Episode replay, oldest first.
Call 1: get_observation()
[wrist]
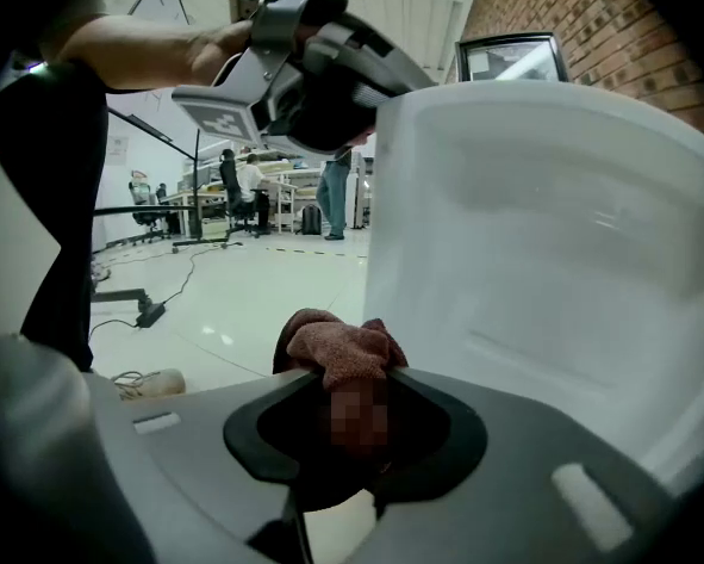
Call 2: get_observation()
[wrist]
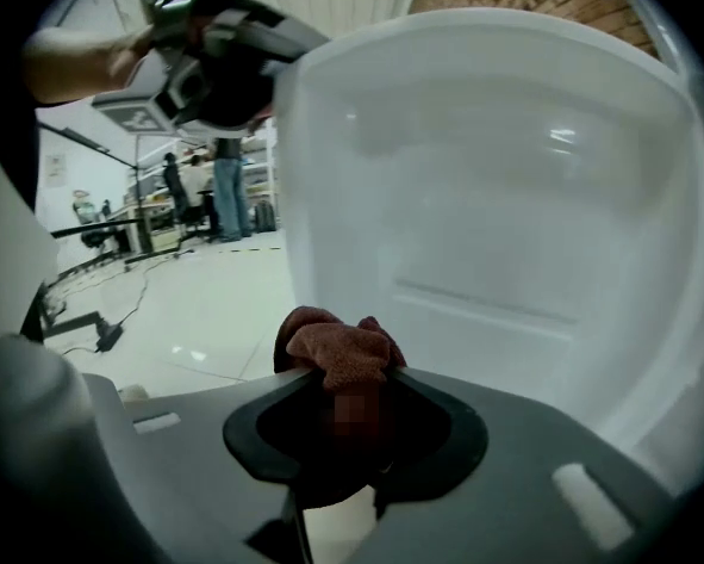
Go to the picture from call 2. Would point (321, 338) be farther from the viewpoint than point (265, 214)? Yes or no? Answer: no
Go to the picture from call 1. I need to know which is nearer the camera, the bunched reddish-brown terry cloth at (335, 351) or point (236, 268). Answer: the bunched reddish-brown terry cloth at (335, 351)
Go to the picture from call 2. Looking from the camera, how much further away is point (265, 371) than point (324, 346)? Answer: 21.6 centimetres
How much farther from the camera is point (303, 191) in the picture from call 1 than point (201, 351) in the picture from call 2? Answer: 235.5 centimetres
